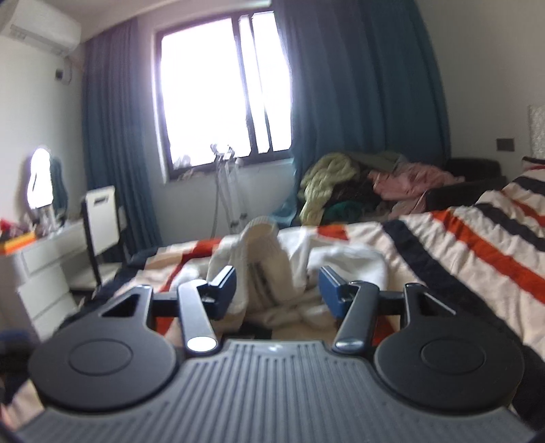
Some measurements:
Input: How much is the distance from pixel (464, 236) to pixel (89, 184) in feet?
Output: approx. 8.9 ft
Input: How much is the distance from pixel (452, 89) to pixel (314, 136) in feet?
Output: approx. 4.4 ft
Input: How much is the distance from pixel (351, 70) to pixel (310, 90) in feet?
Output: approx. 1.3 ft
